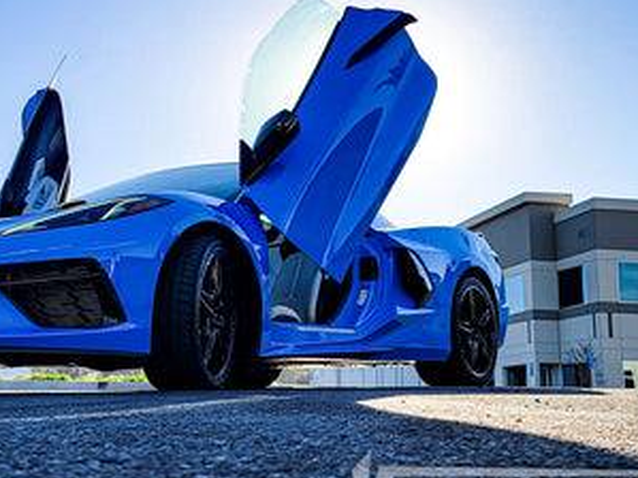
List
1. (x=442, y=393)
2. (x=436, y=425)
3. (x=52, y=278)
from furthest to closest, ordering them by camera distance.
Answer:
1. (x=442, y=393)
2. (x=52, y=278)
3. (x=436, y=425)

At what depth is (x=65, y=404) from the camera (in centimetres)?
364

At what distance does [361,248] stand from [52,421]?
4196 mm

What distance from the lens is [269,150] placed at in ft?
18.0

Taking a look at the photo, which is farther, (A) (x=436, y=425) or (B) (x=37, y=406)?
(B) (x=37, y=406)

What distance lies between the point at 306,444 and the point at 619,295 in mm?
33575

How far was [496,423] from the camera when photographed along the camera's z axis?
2.88 meters

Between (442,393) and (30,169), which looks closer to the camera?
(442,393)

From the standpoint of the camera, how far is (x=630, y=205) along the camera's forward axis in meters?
34.4

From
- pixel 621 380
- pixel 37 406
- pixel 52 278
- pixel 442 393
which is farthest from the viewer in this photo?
pixel 621 380

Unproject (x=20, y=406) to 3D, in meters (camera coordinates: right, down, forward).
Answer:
(-1.16, 0.66, 3.53)

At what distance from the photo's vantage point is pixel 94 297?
4.25 meters

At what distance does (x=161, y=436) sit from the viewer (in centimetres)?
232

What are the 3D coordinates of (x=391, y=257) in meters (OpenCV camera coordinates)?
(0.52, 0.13, 6.91)

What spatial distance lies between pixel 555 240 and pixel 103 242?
34184 mm

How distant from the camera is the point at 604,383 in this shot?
3347cm

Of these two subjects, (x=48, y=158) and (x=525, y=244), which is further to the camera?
(x=525, y=244)

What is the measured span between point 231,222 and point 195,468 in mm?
3310

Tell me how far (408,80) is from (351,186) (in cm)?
91

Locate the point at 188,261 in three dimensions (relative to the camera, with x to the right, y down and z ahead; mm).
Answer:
(-658, 114, 4654)

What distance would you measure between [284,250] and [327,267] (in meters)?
0.36

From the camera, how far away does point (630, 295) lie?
3427cm

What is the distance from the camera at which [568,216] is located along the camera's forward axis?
35.8m
